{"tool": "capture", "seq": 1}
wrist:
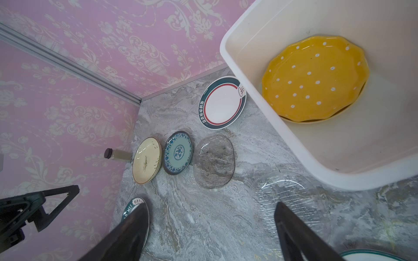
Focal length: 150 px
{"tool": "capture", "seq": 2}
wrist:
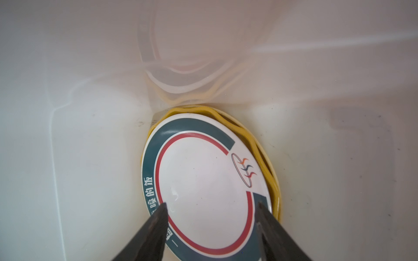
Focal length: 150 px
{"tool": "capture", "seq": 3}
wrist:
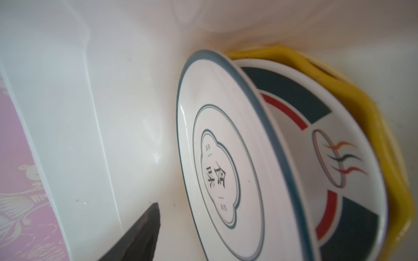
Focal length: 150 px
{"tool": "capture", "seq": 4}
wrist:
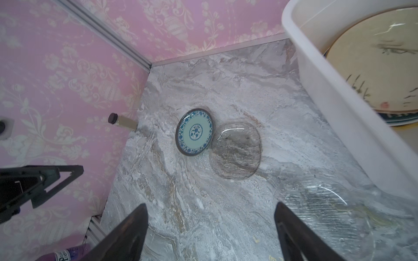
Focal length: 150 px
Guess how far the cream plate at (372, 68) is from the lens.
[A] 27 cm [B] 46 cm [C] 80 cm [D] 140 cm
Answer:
[A]
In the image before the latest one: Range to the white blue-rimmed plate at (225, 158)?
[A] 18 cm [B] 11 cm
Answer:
[B]
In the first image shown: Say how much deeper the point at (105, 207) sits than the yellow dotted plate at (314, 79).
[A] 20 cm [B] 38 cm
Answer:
[B]
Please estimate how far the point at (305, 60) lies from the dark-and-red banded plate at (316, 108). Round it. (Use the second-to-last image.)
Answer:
3 cm
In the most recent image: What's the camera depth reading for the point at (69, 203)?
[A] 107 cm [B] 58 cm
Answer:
[B]
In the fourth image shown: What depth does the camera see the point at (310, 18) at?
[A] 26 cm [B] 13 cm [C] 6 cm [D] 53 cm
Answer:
[A]
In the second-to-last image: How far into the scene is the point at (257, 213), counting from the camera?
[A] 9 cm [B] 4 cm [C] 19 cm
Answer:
[A]
